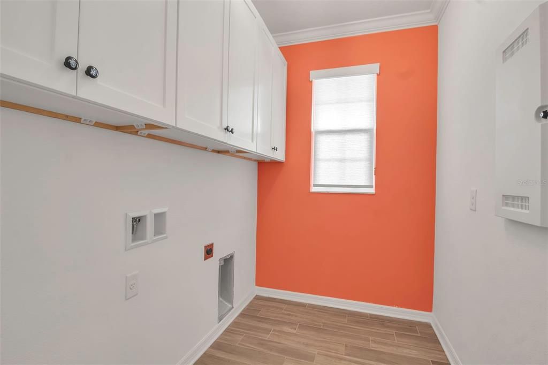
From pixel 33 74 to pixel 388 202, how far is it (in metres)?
2.57

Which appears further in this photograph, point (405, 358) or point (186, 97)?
point (405, 358)

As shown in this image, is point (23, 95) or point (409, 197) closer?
point (23, 95)

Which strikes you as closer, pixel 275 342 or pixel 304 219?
pixel 275 342

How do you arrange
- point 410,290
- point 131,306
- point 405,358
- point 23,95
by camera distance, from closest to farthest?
point 23,95 → point 131,306 → point 405,358 → point 410,290

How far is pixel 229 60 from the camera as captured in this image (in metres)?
1.57

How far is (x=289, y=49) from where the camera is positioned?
281 cm

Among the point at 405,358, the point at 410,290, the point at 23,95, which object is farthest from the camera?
the point at 410,290

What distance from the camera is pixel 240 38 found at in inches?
66.3

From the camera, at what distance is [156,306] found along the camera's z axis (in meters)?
1.45

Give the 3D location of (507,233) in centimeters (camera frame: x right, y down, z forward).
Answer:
(108, 23, 117)

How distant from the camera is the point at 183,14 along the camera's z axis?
1139 mm

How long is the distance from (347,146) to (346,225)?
0.81 metres

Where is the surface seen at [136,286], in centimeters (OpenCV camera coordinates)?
(-71, 53, 130)

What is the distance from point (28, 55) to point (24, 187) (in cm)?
48

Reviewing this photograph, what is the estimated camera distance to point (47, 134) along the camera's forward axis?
93cm

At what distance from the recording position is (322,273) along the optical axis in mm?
2664

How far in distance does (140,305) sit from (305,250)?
174 centimetres

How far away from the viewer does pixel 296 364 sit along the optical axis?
1.77 meters

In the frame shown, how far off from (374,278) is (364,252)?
0.26 m

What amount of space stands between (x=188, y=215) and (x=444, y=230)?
2.02 meters

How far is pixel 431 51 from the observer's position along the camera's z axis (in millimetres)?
2379

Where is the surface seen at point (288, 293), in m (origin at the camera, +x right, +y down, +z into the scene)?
(0.16, 1.20, 2.75)
